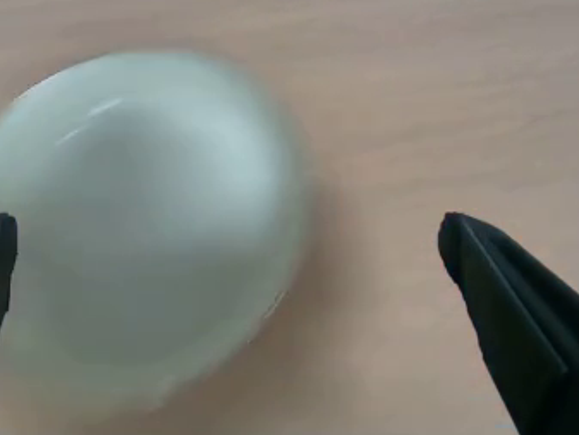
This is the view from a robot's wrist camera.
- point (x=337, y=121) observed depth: 0.269 m
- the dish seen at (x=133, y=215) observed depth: 0.250 m
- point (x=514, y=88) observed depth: 0.271 m
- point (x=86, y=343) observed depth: 0.221 m
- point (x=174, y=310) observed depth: 0.226 m
